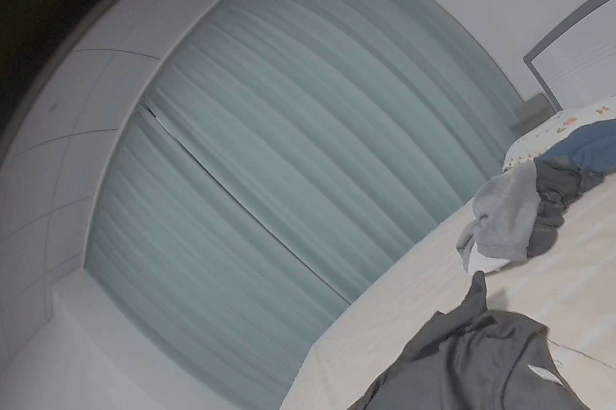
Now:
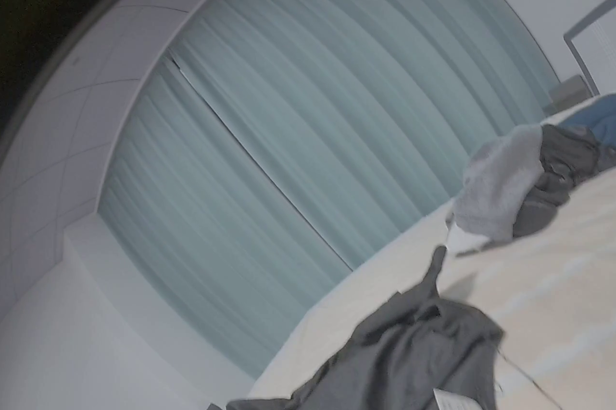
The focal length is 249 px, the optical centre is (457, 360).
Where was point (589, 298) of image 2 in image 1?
[602, 296]
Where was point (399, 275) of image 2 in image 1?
[420, 299]
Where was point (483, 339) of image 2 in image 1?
[535, 334]
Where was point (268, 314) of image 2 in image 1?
[270, 354]
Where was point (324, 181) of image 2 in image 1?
[316, 220]
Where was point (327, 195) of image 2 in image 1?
[319, 232]
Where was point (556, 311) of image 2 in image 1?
[582, 308]
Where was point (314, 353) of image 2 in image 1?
[349, 378]
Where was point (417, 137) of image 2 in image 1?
[399, 170]
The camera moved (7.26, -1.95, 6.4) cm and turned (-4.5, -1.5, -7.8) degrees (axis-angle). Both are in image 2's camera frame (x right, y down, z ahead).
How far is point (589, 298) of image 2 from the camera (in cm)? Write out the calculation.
Same point in image 1: (602, 296)
Lens distortion: too large to triangulate
Depth by eye ≈ 15.7 cm
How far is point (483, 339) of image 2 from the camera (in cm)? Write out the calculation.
Same point in image 1: (535, 334)
Lens distortion: small
Corrected for the turn = (535, 334) rotated by (4.5, 1.5, 7.8) degrees = (547, 325)
Disparity in x = 547 - 483 = 64 px
Pixels from centre = 547 - 457 = 90 px
Depth = (focal length · move right - pixels from centre · move ahead) / disparity = (249 · 7.26 - 90 · 6.4) / 64 = (1807.74 - 576) / 64 = 1231.74 / 64 = 19.2 cm
